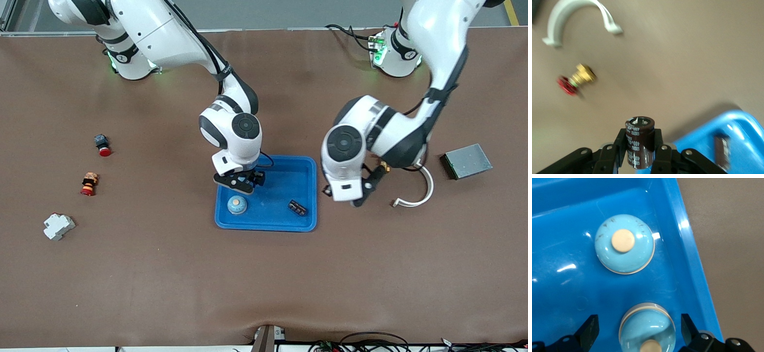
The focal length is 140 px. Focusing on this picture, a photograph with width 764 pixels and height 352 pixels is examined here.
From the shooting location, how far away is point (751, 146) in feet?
0.876

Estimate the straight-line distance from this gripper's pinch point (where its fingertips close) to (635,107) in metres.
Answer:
0.160

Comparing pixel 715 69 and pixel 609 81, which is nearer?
pixel 715 69

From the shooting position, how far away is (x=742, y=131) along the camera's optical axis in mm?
268

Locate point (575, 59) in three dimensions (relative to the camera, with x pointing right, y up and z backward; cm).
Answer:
(-18.5, 7.4, -35.0)

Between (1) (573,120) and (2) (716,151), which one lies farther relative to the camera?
(1) (573,120)

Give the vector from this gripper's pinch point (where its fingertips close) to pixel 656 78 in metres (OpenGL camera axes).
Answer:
(0.027, 0.084, -0.140)

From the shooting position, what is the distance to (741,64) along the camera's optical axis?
0.263 meters

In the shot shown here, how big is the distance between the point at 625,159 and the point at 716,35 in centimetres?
33.7

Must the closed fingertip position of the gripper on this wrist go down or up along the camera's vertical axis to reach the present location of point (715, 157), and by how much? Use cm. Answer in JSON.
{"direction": "down", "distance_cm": 6.9}

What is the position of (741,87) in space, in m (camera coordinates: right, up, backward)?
(0.175, 0.003, -0.266)

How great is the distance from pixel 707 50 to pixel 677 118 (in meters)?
0.150

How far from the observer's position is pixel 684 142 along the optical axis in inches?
10.45

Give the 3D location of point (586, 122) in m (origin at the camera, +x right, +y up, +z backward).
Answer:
(-0.159, -0.086, -0.357)

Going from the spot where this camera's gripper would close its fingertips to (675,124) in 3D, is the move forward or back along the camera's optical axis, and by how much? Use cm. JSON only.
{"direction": "forward", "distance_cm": 13.8}

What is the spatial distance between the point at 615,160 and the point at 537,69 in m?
0.417

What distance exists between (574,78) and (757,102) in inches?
15.10

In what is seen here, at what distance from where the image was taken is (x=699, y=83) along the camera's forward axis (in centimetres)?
28.4

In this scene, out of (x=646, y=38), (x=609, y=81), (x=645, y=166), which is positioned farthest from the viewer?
(x=609, y=81)

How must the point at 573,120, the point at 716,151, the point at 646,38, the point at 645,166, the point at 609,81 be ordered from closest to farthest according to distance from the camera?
the point at 645,166, the point at 716,151, the point at 646,38, the point at 609,81, the point at 573,120

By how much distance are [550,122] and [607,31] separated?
29.5 cm

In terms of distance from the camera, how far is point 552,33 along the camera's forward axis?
335 millimetres

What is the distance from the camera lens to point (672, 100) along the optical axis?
0.299 m

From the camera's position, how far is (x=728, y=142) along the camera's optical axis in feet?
0.831

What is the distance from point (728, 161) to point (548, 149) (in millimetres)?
457

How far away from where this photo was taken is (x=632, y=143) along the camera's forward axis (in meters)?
0.136

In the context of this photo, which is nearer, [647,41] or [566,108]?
[647,41]
